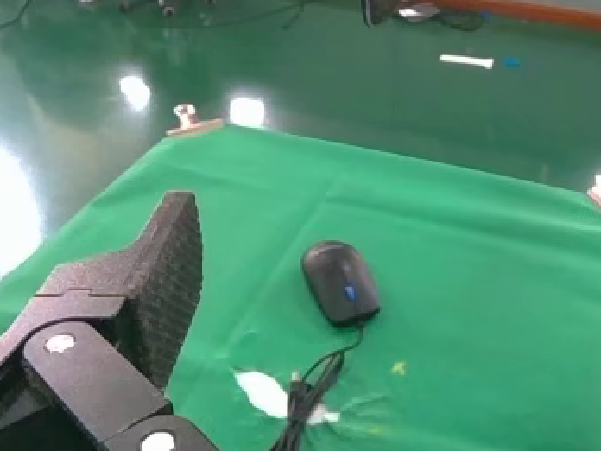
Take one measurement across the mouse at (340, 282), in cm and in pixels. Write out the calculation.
True span ≈ 6.2 cm
Opposite edges: (313, 295), (370, 270)
Apparent span = √((370 - 313)² + (295 - 270)²) = 62 px
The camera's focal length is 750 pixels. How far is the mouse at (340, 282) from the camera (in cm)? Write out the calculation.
Distance = focal length × true span / apparent span = 750 × 6.2 / 62 = 75.0 cm
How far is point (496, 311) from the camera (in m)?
0.76
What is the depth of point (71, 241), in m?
0.82
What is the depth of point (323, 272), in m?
0.76
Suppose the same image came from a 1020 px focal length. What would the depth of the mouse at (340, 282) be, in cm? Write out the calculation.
Distance = focal length × true span / apparent span = 1020 × 6.2 / 62 = 102.0 cm
